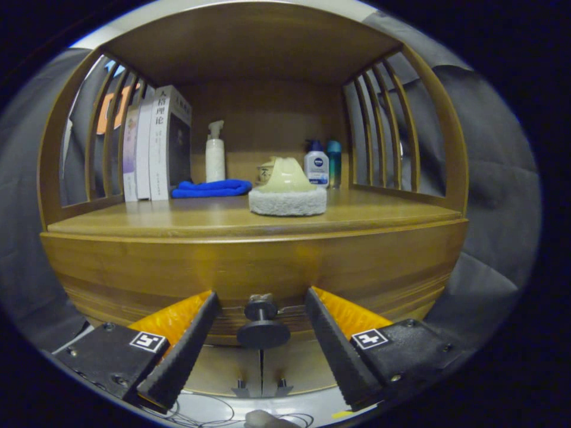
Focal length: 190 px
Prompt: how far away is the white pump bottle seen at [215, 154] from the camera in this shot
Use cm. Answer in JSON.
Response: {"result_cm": 46.8}

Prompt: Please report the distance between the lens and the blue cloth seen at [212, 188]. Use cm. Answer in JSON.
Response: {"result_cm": 39.3}

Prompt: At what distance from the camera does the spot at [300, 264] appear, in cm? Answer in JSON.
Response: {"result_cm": 14.0}

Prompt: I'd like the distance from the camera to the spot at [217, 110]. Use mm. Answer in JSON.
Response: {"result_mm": 476}

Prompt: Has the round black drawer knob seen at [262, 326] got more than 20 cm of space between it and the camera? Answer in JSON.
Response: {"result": false}

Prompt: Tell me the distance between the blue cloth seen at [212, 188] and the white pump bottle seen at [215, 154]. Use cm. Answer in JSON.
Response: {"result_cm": 14.4}

